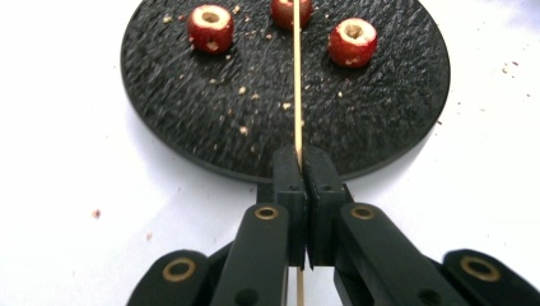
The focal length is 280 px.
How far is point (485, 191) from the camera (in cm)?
15.8
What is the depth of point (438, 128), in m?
0.18
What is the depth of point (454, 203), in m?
0.15
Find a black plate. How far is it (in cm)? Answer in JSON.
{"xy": [373, 105], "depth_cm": 16.8}
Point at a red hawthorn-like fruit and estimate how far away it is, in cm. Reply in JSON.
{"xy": [353, 36], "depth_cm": 18.2}
